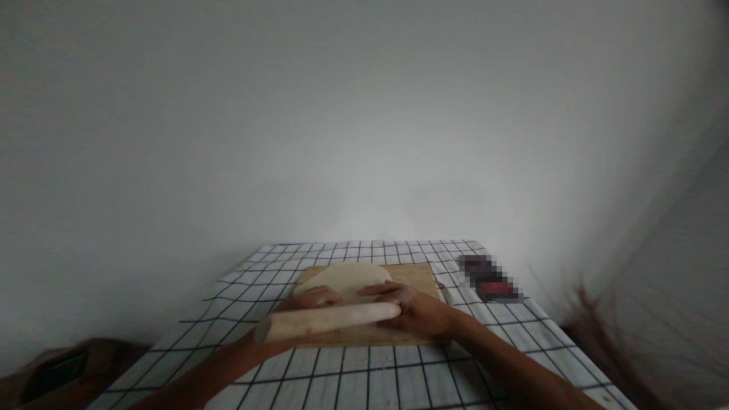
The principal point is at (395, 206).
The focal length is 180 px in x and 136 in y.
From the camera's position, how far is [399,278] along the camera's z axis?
0.407m

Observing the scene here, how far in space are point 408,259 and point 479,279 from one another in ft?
0.602

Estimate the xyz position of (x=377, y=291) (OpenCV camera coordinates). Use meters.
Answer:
(-0.031, 0.197, 0.314)

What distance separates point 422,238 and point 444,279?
208 millimetres

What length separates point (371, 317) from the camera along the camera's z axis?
230 mm

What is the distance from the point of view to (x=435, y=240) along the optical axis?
603mm

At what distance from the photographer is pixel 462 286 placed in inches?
15.94

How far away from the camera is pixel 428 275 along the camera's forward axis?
42.3 centimetres

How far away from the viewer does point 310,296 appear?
0.287 m

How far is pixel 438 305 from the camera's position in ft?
0.867

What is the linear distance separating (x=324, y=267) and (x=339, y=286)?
0.323 feet

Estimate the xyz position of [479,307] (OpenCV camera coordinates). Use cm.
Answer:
(16.5, 26.1, 35.1)

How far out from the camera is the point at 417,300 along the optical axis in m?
0.270

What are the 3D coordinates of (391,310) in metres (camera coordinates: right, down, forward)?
(-0.004, 0.199, 0.259)

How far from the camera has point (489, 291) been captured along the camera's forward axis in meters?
0.394
